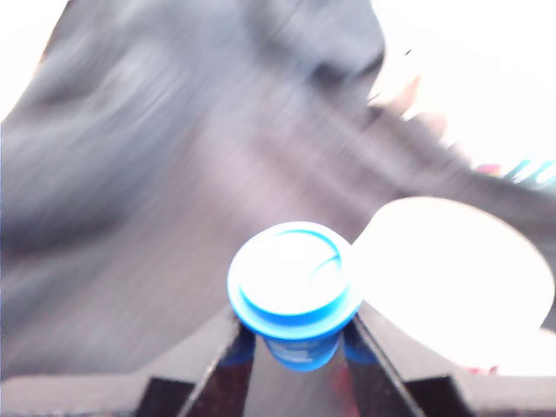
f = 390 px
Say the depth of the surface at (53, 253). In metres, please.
0.257 metres.
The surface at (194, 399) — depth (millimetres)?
75 millimetres.
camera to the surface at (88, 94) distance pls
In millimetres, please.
305 millimetres.
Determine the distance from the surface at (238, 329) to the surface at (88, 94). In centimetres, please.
27.1 centimetres.
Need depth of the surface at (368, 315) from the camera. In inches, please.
4.2 inches.
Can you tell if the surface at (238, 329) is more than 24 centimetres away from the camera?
No.
